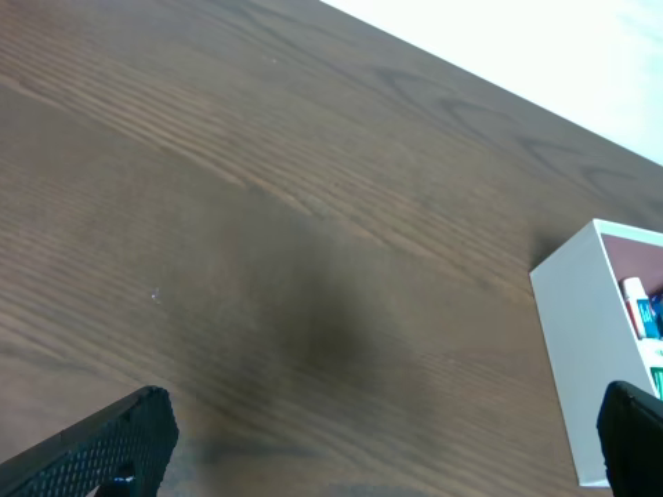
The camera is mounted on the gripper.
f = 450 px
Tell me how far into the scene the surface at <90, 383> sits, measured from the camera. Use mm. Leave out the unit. 287
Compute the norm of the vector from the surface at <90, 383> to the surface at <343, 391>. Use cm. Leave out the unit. 15.9
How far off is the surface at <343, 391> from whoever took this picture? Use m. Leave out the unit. 0.320
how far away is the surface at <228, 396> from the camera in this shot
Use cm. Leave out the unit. 30.1
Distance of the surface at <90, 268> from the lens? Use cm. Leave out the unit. 32.7
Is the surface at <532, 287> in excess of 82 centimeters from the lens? no
